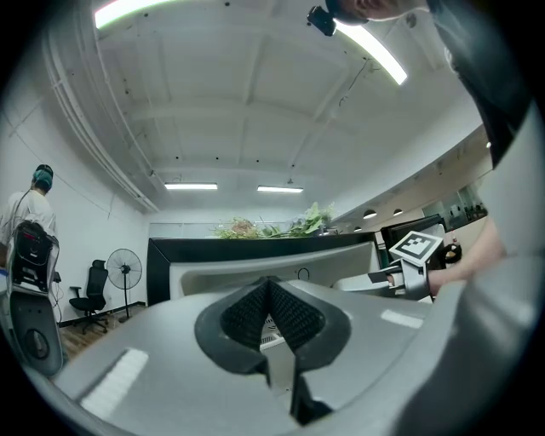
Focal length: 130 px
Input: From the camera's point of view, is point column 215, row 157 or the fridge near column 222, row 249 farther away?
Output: The farther one is point column 215, row 157.
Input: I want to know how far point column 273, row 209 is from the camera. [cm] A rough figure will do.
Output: I'd say 493 cm.
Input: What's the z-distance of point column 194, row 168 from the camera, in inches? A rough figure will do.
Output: That's 127 in.
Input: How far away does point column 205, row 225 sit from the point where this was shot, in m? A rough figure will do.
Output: Looks like 3.84 m.
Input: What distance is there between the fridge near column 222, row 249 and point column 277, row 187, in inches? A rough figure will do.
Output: Close to 130 in.
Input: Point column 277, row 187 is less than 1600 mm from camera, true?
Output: Nope
